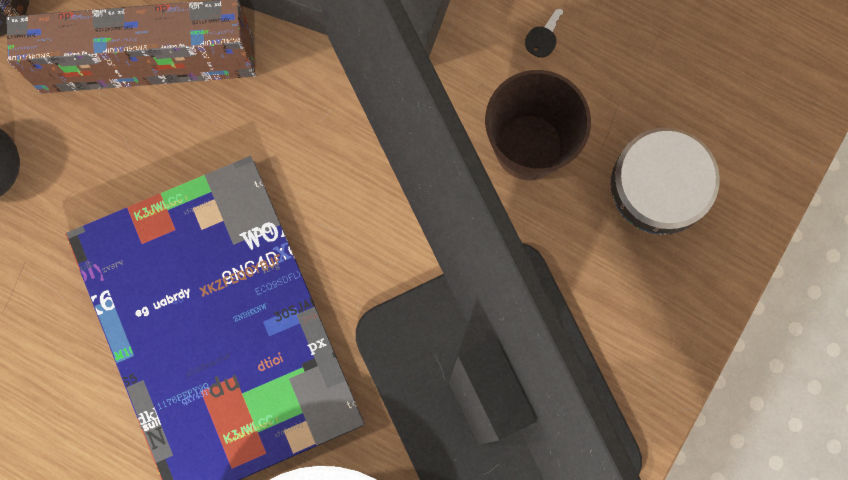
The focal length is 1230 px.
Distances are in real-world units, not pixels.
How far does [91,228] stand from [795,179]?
23.11 inches

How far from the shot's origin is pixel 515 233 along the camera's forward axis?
0.539 m

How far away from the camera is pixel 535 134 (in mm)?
1041

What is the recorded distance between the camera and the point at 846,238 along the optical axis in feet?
5.601

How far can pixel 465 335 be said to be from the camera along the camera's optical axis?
3.300 ft

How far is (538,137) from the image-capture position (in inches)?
40.98

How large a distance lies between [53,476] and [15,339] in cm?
11.7

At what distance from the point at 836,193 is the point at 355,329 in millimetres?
953

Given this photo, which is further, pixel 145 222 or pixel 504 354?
pixel 145 222

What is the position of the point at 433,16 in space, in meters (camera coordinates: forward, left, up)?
(1.004, -0.008, 0.182)

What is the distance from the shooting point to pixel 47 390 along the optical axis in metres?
1.008

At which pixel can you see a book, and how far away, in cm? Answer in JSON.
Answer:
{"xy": [214, 328], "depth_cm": 99.6}

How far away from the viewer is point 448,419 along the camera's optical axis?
3.262 feet

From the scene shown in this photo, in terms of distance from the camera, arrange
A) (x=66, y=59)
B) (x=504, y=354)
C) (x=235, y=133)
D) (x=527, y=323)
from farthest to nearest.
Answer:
(x=235, y=133) → (x=66, y=59) → (x=504, y=354) → (x=527, y=323)

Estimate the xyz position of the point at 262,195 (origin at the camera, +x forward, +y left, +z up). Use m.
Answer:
(1.015, 0.133, 0.037)

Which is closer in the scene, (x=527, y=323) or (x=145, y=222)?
(x=527, y=323)

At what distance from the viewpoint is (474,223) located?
59.9cm

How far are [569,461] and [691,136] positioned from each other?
419 millimetres

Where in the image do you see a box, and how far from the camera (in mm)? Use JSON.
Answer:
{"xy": [132, 46], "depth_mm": 967}
